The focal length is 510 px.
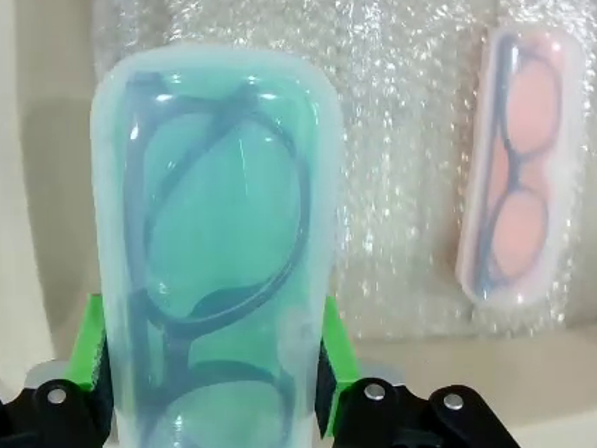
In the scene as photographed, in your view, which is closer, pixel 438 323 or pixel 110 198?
pixel 110 198

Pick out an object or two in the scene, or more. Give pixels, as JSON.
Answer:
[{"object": "mint green translucent glasses case", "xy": [217, 200]}]

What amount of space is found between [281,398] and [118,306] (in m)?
0.048

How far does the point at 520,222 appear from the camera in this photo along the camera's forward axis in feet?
0.896

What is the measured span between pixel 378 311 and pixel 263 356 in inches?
7.56

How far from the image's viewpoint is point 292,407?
13.0 centimetres

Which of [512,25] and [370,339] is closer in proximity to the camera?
[512,25]

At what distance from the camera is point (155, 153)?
110 mm

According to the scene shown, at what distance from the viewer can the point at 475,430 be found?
0.094 meters

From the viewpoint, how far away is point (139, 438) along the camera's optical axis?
0.126 meters

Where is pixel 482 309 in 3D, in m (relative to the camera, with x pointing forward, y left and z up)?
(0.305, -0.117, -0.055)

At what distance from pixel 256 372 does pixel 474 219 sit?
18.8 centimetres

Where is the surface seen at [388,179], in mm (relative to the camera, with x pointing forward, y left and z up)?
(281, -51, 25)

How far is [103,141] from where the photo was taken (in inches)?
4.31

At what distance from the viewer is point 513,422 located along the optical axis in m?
0.241

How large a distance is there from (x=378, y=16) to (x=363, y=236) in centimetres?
12.3

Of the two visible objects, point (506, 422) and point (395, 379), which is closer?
point (395, 379)

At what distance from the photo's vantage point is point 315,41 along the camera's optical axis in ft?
0.836
